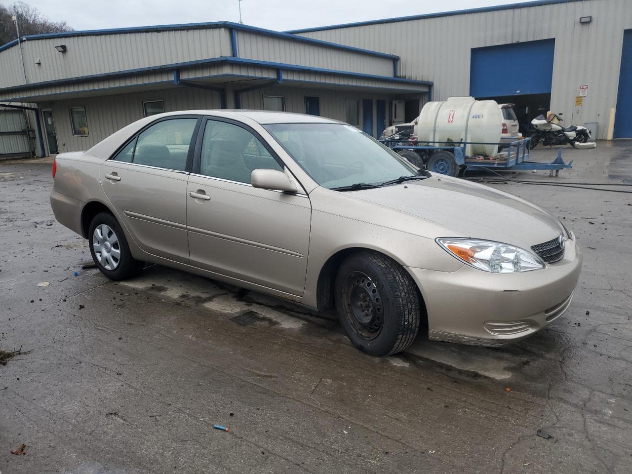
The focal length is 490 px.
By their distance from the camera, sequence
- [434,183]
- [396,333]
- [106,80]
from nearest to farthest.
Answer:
1. [396,333]
2. [434,183]
3. [106,80]

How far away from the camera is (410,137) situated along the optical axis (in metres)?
14.9

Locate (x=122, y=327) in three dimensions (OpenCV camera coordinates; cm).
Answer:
(-156, 73, 394)

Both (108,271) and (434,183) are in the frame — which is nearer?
(434,183)

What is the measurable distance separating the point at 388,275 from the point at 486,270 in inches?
23.2

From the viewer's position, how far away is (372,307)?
3291 millimetres

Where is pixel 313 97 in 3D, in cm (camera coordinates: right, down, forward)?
(-12, -597, 2089)

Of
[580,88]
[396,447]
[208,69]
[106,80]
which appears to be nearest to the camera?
[396,447]

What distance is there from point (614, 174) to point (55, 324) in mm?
13410

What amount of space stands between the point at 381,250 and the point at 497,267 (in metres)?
0.70

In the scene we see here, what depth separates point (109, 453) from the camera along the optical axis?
246cm

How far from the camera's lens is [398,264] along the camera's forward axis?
3.14 meters

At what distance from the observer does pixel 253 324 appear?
13.1 feet

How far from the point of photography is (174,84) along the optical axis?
51.0ft

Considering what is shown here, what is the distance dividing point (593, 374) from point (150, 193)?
146 inches

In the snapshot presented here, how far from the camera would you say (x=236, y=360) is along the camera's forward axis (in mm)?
3393

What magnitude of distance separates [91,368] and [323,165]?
2.21m

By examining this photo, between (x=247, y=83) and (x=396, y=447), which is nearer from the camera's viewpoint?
(x=396, y=447)

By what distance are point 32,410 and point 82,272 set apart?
2.72m

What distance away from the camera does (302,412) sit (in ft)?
9.19

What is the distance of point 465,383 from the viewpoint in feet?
10.1

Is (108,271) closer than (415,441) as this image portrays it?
No

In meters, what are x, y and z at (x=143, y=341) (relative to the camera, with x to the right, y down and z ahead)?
(-1.30, 0.79, 3.69)
